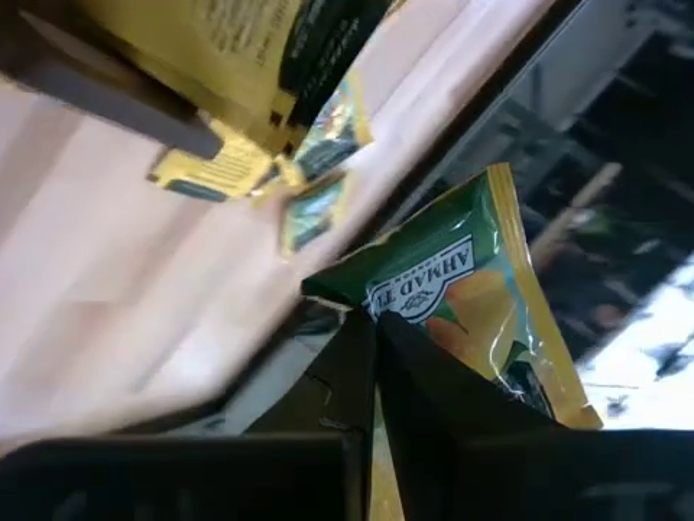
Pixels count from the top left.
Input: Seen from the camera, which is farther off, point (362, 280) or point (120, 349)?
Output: Point (120, 349)
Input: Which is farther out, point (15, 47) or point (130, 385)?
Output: Point (130, 385)
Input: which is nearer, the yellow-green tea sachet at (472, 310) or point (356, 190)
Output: The yellow-green tea sachet at (472, 310)
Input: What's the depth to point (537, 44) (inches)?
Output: Roughly 16.9 in
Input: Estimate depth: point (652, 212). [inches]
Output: Roughly 116.7 in
